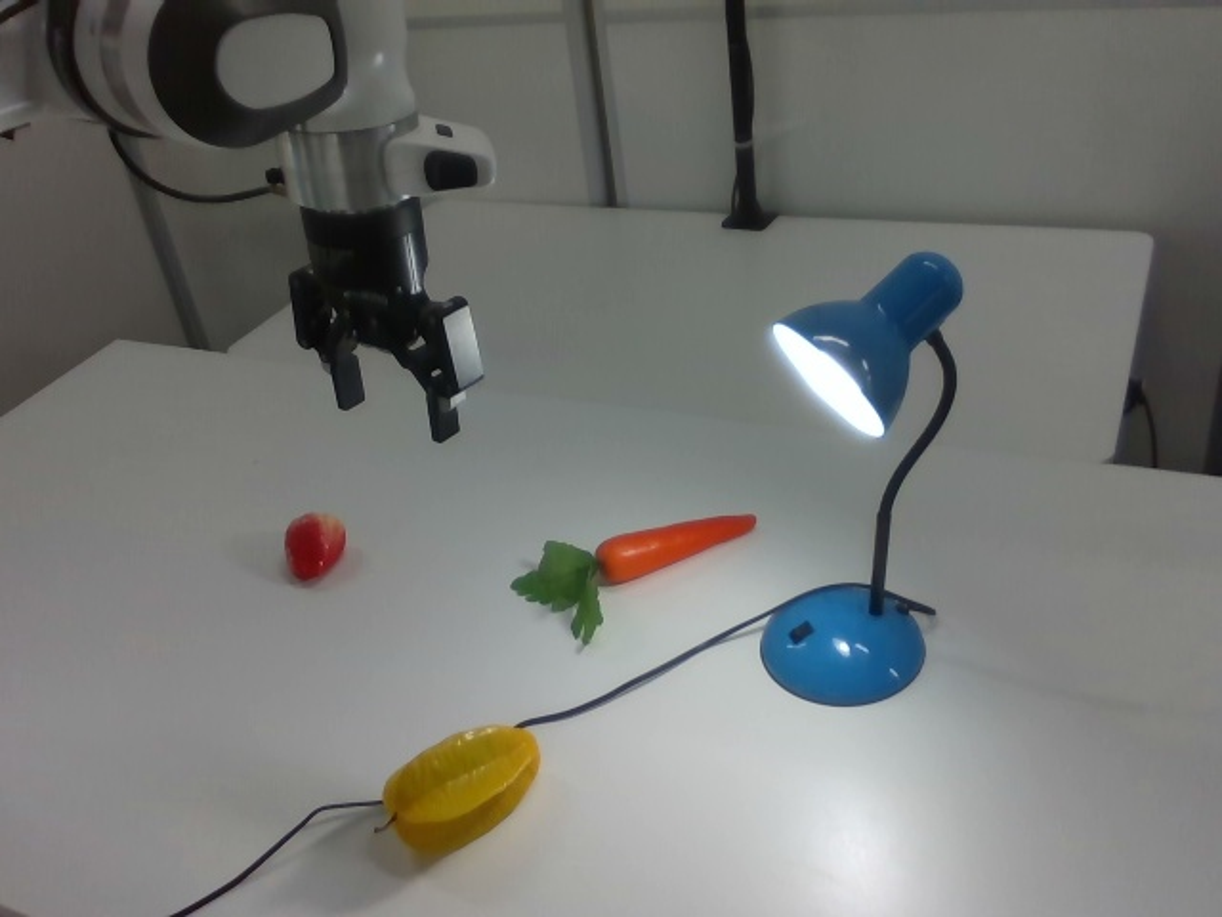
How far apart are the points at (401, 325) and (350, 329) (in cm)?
5.2
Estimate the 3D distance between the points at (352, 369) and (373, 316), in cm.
9.0
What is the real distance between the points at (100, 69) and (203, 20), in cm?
7.4
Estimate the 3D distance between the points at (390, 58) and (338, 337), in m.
0.198
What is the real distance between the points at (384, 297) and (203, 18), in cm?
21.8
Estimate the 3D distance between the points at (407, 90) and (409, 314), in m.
0.138
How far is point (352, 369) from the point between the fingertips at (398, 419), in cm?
5.1
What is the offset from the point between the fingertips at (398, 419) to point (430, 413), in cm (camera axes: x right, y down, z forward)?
3.0, -0.2, -4.3
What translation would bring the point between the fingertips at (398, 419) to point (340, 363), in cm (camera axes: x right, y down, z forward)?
-4.1, -3.9, 0.0
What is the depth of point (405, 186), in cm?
70.0
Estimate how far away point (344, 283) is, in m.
0.729
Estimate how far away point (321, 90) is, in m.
0.624
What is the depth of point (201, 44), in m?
0.573
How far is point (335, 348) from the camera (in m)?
0.797
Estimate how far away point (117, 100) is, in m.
0.613
